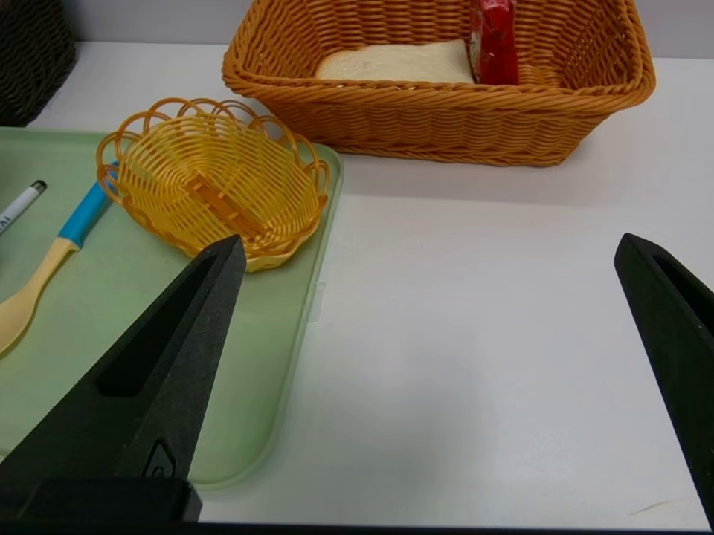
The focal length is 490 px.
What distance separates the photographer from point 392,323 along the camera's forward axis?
1.013 feet

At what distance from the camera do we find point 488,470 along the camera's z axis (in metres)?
0.249

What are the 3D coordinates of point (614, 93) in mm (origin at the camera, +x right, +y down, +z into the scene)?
(160, -107, 290)

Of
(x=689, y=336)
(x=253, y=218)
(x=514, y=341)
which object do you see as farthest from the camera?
(x=253, y=218)

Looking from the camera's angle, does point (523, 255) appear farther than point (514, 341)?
Yes

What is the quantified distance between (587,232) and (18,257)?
0.415 metres

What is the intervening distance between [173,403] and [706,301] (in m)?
0.101

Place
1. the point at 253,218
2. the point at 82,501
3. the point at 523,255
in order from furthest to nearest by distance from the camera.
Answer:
the point at 253,218
the point at 523,255
the point at 82,501

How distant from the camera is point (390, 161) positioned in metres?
0.401

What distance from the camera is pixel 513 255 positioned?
0.332 m

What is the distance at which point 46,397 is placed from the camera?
11.76 inches

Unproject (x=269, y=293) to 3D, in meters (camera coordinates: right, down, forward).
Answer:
(-0.058, 0.018, 0.330)

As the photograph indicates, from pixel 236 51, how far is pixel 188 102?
0.055 metres

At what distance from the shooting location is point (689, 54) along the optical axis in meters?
0.447

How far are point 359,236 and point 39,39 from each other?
0.362 metres

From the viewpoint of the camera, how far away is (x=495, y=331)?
29.8 cm

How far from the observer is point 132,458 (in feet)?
0.235

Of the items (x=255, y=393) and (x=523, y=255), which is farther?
(x=523, y=255)

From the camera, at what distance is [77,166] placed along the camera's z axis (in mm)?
426

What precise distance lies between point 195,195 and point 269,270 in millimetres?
86

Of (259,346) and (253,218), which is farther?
(253,218)

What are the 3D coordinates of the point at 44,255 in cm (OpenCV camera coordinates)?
(-22.8, -0.9, 36.7)
